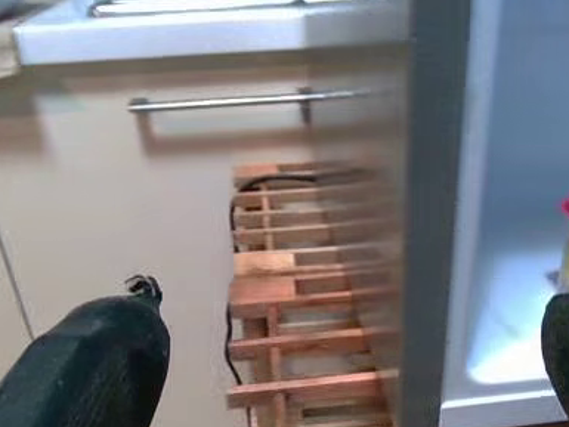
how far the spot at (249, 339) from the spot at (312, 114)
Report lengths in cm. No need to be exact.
28 cm
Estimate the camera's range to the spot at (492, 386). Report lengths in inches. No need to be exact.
12 in
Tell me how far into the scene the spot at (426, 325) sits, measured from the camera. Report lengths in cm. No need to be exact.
28 cm
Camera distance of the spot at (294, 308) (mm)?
445 mm
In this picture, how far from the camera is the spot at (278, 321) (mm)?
440 mm
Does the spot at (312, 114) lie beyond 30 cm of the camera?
Yep
